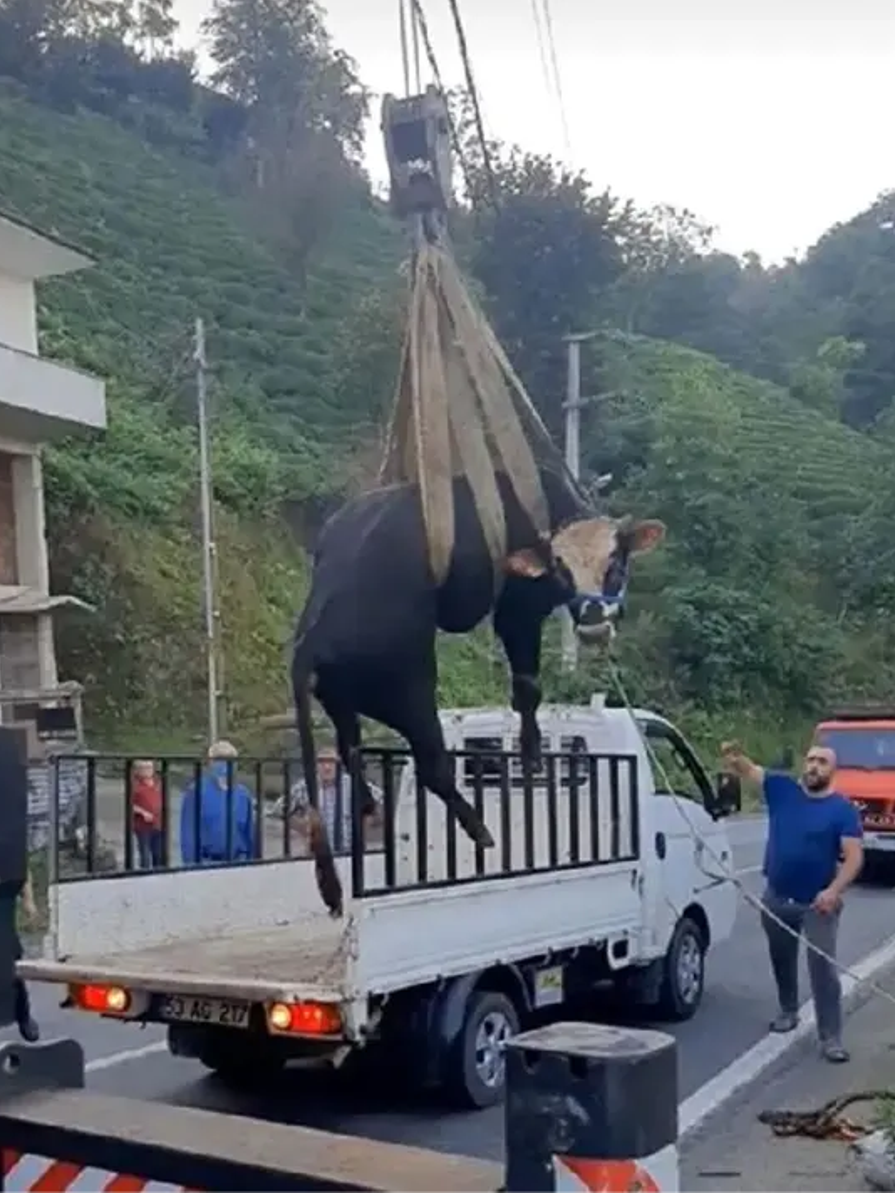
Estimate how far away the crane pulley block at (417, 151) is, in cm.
407.8
